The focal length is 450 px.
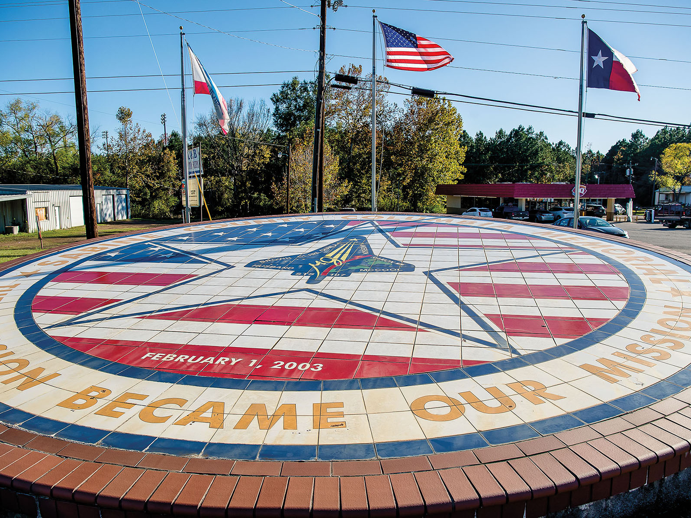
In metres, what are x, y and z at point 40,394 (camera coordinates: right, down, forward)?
(-2.94, 1.30, 4.29)

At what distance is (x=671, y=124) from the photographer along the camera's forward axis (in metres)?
15.3

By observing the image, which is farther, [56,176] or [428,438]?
[56,176]

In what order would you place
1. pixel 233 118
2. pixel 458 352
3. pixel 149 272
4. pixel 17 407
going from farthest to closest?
pixel 233 118 → pixel 149 272 → pixel 458 352 → pixel 17 407

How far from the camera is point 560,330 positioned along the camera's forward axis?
560 cm

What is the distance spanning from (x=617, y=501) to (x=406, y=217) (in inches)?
453

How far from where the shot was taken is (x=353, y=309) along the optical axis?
6528mm

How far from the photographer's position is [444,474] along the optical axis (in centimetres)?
303

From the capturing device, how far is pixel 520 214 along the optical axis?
141 feet

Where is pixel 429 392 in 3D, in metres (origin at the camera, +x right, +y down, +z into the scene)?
(0.79, 1.27, 4.22)

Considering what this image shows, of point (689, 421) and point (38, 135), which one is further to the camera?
point (38, 135)

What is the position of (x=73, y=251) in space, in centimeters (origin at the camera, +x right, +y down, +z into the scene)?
(-639, -17, 1046)

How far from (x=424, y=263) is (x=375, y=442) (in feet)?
18.6

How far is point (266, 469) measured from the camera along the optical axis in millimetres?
3132

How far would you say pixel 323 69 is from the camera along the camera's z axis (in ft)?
61.9

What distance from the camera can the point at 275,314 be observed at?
642cm

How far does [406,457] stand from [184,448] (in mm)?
1678

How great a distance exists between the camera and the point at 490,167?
7203 centimetres

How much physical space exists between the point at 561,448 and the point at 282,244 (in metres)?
8.19

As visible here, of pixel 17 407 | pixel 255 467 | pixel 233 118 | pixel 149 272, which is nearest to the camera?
pixel 255 467

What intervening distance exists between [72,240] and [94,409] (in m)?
25.1

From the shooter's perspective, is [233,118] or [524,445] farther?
[233,118]

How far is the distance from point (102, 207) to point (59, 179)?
18972 mm
